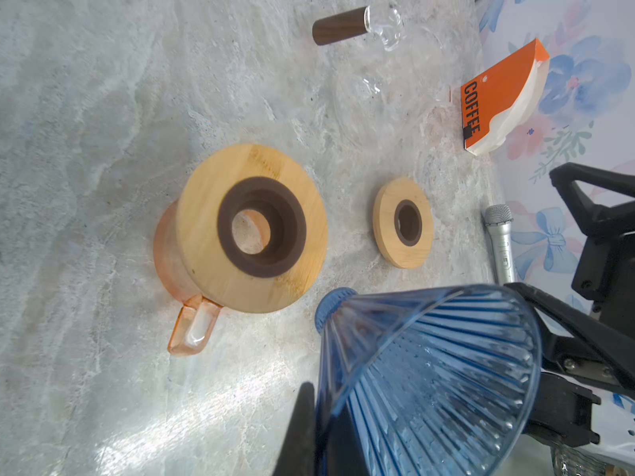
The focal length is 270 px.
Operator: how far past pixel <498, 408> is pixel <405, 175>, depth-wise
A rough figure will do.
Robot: 31 cm.
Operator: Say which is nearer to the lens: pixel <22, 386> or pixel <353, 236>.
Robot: Pixel <22, 386>.
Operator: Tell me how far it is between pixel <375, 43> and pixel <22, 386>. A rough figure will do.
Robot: 52 cm.
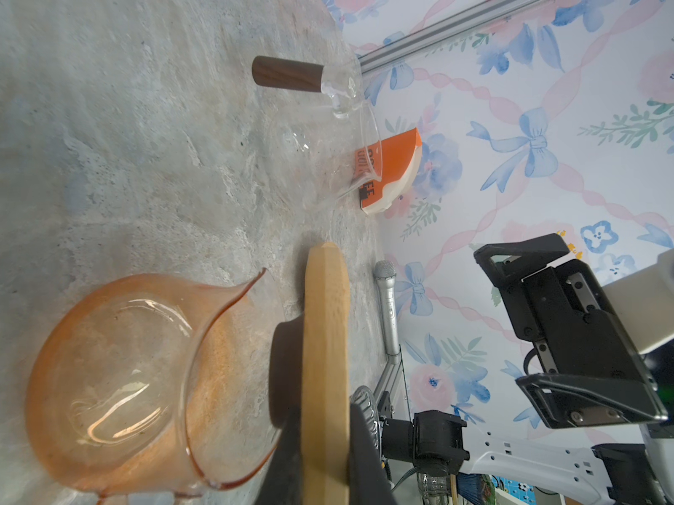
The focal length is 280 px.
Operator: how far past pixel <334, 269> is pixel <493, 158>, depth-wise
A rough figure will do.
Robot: 61 cm.
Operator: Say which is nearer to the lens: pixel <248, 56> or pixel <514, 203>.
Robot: Pixel <248, 56>.
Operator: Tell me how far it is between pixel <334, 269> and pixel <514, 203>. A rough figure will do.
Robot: 74 cm.
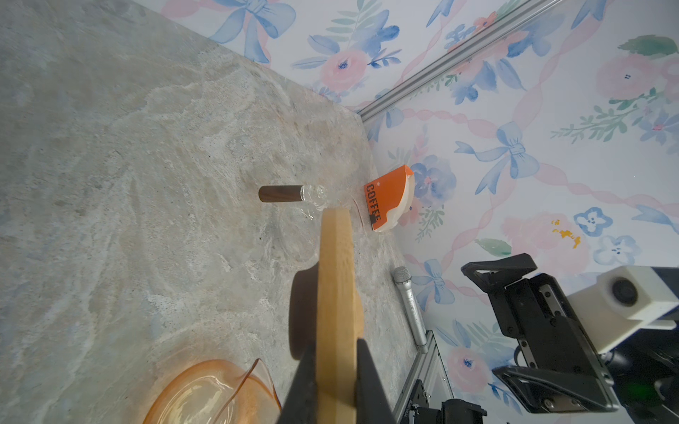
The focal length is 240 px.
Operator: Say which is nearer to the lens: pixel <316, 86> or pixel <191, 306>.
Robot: Pixel <191, 306>.
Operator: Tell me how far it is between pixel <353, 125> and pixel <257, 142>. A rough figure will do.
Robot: 41 cm.
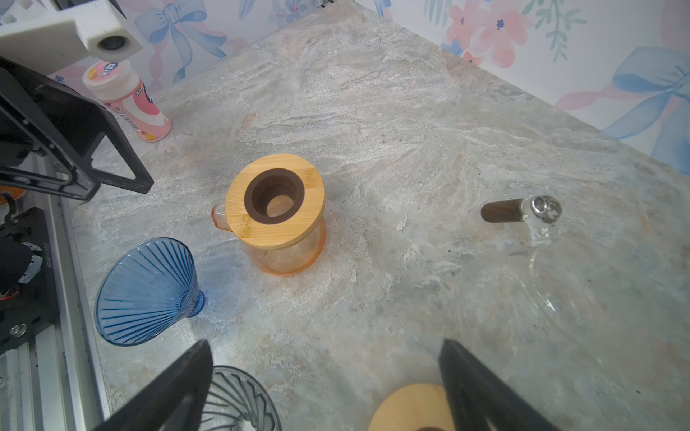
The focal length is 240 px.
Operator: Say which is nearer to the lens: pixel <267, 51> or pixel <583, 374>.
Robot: Pixel <583, 374>.
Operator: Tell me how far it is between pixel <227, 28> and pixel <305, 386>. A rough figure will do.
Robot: 70 cm.
